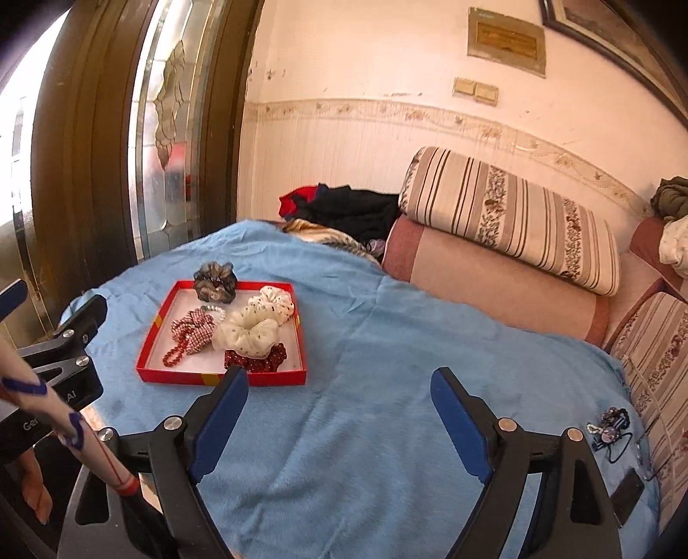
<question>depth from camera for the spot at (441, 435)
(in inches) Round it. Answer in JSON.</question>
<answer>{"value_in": 13}</answer>
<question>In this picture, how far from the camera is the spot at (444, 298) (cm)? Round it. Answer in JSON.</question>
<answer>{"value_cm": 72}</answer>
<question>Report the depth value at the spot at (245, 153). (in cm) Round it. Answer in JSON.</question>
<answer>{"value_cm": 114}</answer>
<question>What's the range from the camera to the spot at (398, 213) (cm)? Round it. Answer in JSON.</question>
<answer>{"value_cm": 85}</answer>
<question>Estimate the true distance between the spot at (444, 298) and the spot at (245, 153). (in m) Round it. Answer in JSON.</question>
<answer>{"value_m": 1.15}</answer>
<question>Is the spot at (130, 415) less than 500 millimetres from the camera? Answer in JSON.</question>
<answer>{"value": true}</answer>
